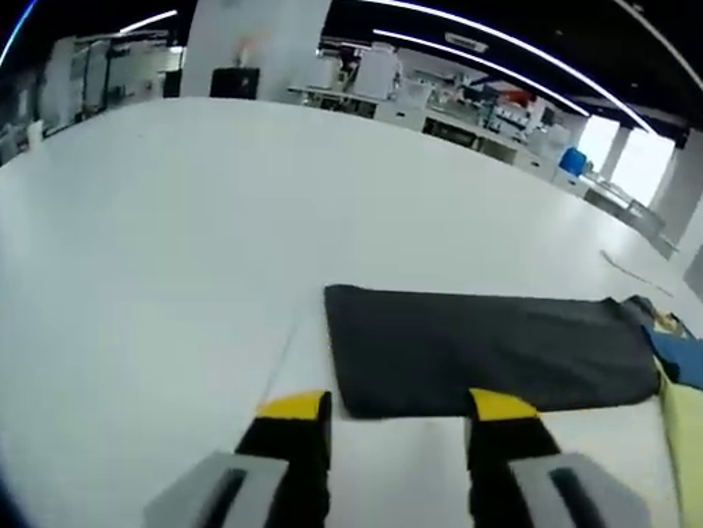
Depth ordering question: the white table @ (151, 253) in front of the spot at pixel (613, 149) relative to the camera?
Yep.

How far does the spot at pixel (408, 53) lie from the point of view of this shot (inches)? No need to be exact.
That's 195 in.

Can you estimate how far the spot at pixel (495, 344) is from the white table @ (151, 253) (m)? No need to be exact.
0.26 m or so.

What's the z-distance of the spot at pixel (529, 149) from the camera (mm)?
I'd estimate 2171 mm.

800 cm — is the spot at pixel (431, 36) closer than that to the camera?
Yep.

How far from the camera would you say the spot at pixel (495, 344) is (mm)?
That's 168 mm.

